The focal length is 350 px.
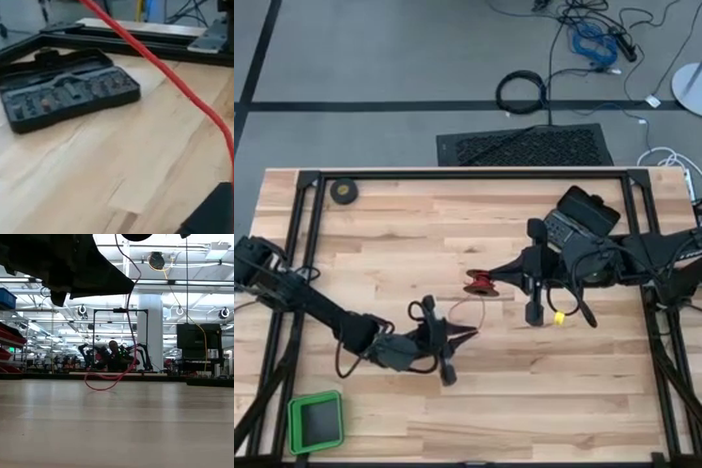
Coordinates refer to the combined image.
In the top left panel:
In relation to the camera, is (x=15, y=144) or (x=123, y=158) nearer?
(x=123, y=158)

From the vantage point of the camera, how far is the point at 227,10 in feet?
1.62

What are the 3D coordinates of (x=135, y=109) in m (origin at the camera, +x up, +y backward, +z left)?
(0.009, -0.444, -0.024)

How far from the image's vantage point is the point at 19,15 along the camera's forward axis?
12.625ft

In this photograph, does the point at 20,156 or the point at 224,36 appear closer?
the point at 20,156

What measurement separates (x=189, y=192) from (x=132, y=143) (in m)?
0.10

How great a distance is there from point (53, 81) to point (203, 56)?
222 mm

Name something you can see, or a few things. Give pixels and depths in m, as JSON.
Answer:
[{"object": "black tool case", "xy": [63, 87], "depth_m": 0.483}]

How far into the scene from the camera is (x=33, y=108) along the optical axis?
1.456ft

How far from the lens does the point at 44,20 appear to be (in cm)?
362.4

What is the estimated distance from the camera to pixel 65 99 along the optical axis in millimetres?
453

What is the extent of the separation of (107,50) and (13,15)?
3.48m

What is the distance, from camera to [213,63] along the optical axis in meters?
0.53

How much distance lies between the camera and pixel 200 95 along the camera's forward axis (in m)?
0.45

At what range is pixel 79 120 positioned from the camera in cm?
44.1

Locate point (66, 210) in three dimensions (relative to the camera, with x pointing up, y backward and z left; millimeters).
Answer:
(-80, -309, 40)

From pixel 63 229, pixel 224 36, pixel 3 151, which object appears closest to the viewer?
pixel 63 229
